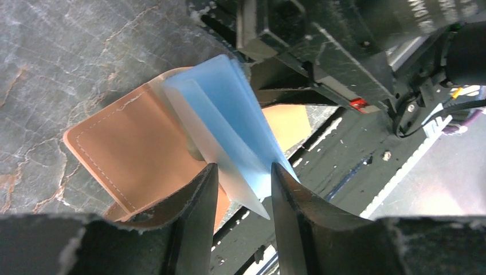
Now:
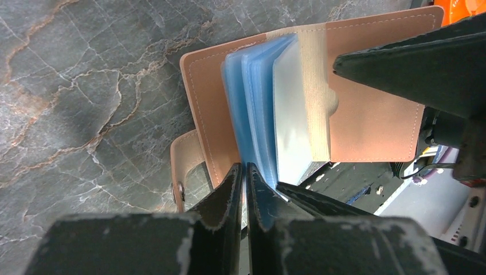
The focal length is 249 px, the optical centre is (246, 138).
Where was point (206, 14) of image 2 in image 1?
[108, 68]
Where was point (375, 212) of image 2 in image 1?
[393, 178]
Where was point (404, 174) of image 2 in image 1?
[425, 129]
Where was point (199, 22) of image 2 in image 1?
[104, 77]
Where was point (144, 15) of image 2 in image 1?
[56, 92]
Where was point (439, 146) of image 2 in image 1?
[472, 84]
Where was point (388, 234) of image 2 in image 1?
on the gripper
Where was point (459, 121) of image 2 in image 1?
[473, 54]
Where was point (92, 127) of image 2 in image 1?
[53, 182]
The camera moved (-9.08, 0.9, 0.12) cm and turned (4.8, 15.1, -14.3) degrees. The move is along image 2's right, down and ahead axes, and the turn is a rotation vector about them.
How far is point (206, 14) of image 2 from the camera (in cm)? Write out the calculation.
Same point in image 1: (108, 68)
Lens distortion: small
Without the rotation = (108, 68) rotated by (-4.8, -15.1, 14.3) degrees = (37, 32)
Disparity in x = 37 − 206 = -169 px
Pixels from centre = 37 − 246 = -209 px
Depth = (focal length × move right − pixels from centre × move ahead) ÷ disparity = (249 × (-9.08) − (-209) × 0.12) ÷ (-169) = (-2260.92 − (-25.08)) ÷ (-169) = -2235.84 ÷ (-169) = 13.2 cm
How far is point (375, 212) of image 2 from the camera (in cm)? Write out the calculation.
Same point in image 1: (393, 178)
Lens distortion: small
Without the rotation = (393, 178) rotated by (-4.8, -15.1, 14.3) degrees = (302, 219)
Disparity in x = 302 − 375 = -73 px
Pixels from centre = 302 − 246 = 56 px
Depth = (focal length × move right − pixels from centre × move ahead) ÷ disparity = (249 × (-9.08) − 56 × 0.12) ÷ (-73) = (-2260.92 − 6.72) ÷ (-73) = -2267.64 ÷ (-73) = 31.1 cm
